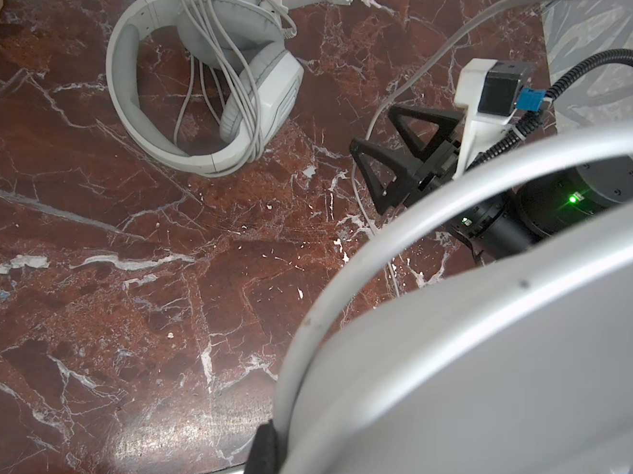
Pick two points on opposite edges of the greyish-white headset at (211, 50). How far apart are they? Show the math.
Physical size ≈ 19.0 cm
Edges: (131, 5), (295, 97)
Apparent size = √((295 - 131)² + (97 - 5)²) = 188 px
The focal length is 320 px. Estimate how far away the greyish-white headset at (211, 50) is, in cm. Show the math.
Depth = focal length · physical size / apparent size = 320 · 19.0 / 188 = 32.3 cm
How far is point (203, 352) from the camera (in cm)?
37.9
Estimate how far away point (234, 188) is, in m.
0.410
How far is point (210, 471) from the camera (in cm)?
37.1
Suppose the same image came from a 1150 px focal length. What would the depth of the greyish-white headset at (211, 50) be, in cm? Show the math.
Depth = focal length · physical size / apparent size = 1150 · 19.0 / 188 = 116.2 cm
